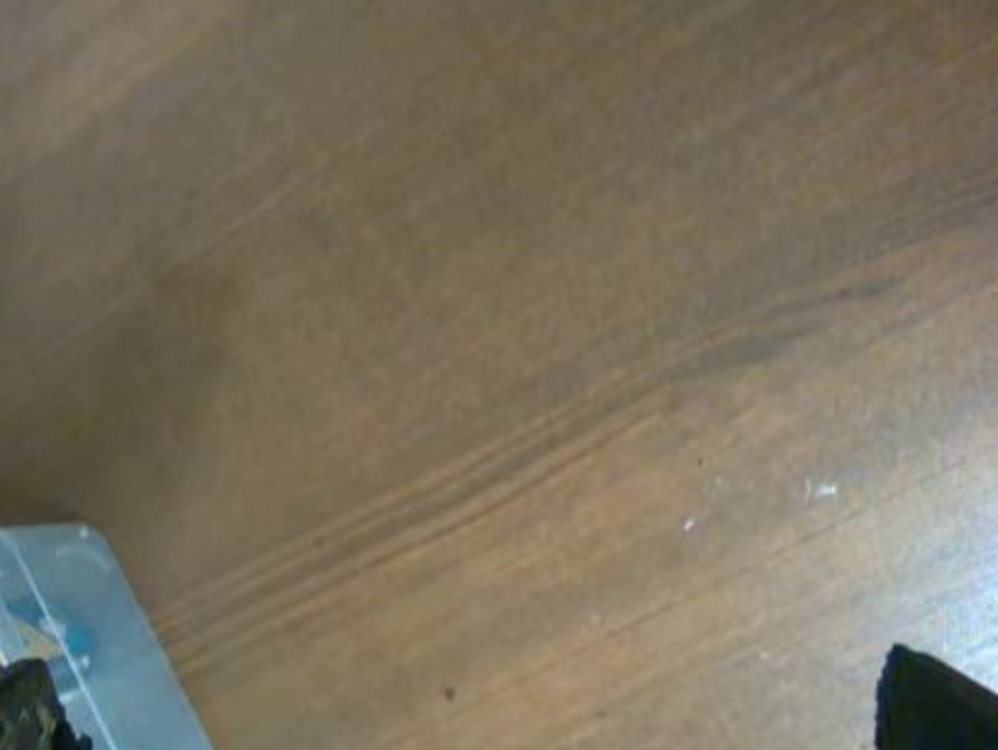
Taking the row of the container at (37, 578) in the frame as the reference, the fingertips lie below it.
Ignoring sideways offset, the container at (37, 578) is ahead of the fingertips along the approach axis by 19.4 centimetres.
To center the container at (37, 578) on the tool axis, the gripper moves 16.7 centimetres to the left and 12.5 centimetres down.
